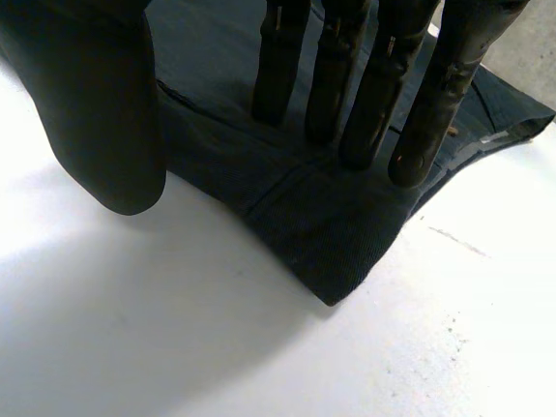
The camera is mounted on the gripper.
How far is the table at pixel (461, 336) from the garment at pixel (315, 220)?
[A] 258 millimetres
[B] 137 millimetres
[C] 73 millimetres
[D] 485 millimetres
C

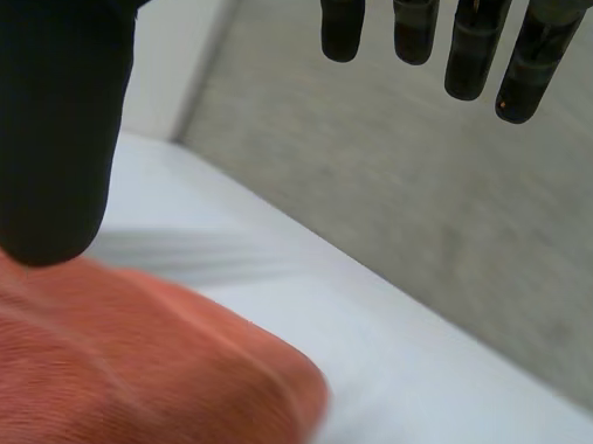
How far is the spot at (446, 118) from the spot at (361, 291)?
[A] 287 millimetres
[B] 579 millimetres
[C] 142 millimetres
A

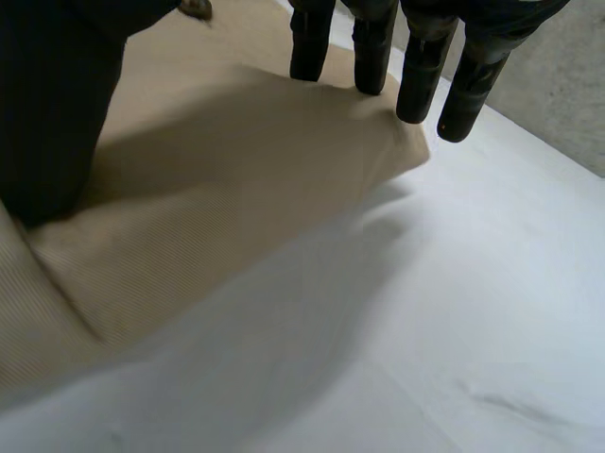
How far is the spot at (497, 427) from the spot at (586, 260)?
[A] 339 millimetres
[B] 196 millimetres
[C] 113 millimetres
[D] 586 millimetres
B

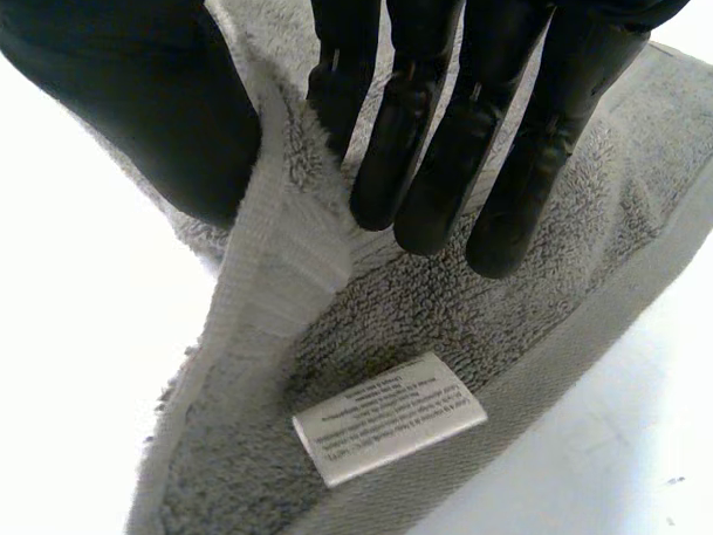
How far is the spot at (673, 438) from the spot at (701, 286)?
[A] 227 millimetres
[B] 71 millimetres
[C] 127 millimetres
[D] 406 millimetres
B

